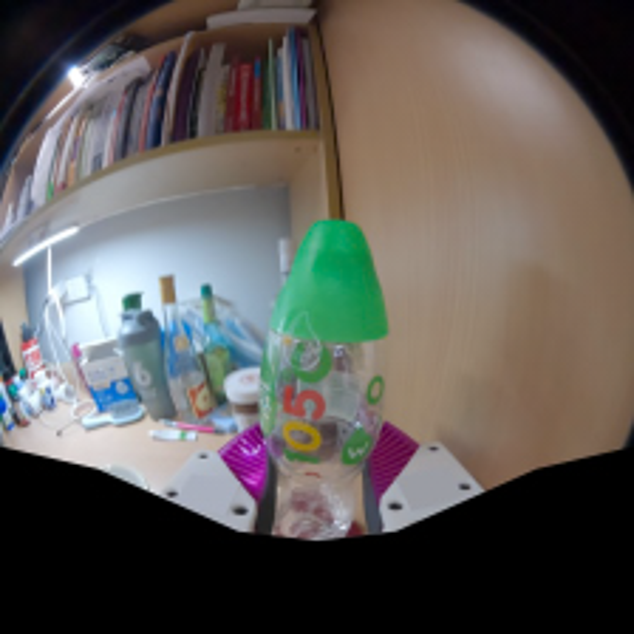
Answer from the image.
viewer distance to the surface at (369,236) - 10 inches
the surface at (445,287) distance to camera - 7 inches
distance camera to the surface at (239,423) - 13 inches
